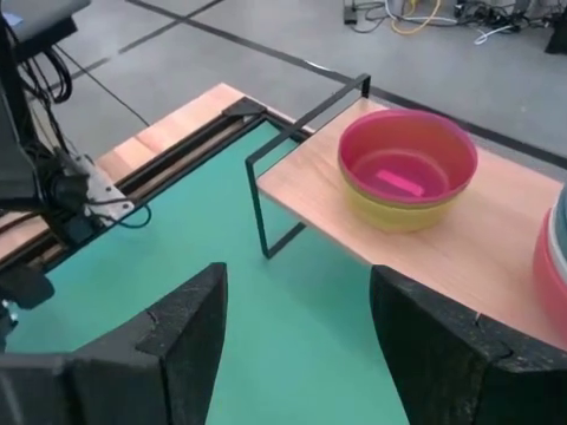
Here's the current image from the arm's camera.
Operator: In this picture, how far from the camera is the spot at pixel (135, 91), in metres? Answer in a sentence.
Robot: The distance from the camera to the spot at pixel (135, 91) is 2.341 m.
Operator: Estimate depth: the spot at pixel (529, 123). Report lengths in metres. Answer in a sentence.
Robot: Seen from the camera, the spot at pixel (529, 123) lies at a depth of 1.919 m.
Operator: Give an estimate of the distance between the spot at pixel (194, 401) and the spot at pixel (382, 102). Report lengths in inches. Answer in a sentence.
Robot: The vector from the spot at pixel (194, 401) to the spot at pixel (382, 102) has a length of 87.0 in.
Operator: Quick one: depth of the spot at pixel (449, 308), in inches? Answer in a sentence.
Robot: Measured from the camera, the spot at pixel (449, 308) is 3.0 in away.
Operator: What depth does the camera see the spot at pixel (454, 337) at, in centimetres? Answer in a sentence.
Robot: The estimated depth of the spot at pixel (454, 337) from the camera is 6.7 cm.
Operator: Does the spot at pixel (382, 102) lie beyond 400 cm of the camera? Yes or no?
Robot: no
